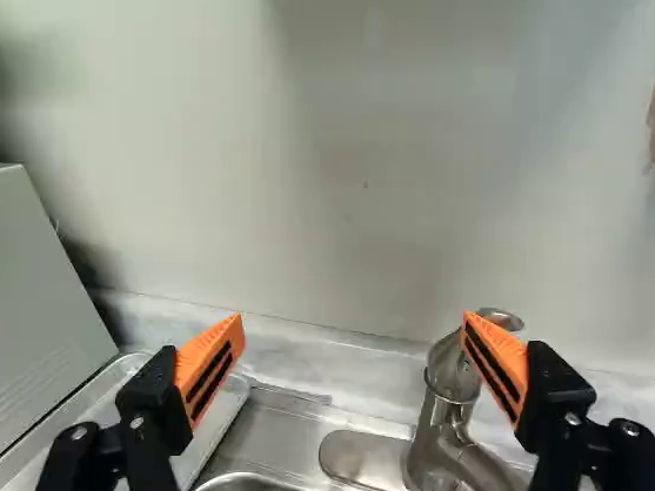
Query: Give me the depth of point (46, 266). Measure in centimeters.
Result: Roughly 35.9 cm.
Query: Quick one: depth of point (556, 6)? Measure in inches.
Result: Roughly 7.3 in.
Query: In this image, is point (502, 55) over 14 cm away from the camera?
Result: Yes.
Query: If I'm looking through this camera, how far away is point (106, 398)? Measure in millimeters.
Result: Roughly 418 mm.
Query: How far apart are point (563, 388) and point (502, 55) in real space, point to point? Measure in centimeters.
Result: Roughly 23.7 cm.
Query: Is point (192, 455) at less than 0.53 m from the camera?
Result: Yes.
